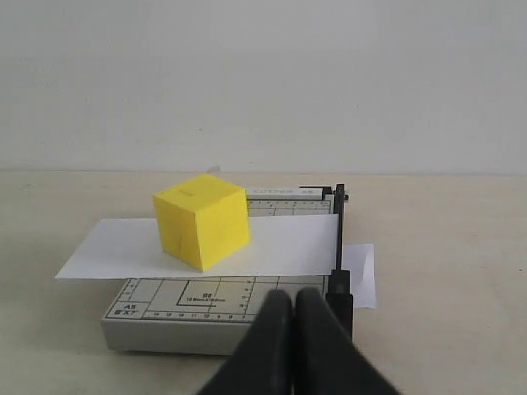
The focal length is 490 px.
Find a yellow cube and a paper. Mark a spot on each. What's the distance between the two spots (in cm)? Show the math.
Yellow cube: at (203, 209), depth ≈ 41.5 cm
Paper: at (289, 244), depth ≈ 47.1 cm
Difference in the image plane ≈ 8.1 cm
Depth difference = 47.1 - 41.5 = 5.6 cm
Straight-line distance = √(difference in the image plane² + depth difference²) = √(8.1² + 5.6²) = 9.8 cm
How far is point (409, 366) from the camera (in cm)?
37.7
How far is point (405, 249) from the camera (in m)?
0.52
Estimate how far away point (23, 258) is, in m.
0.54
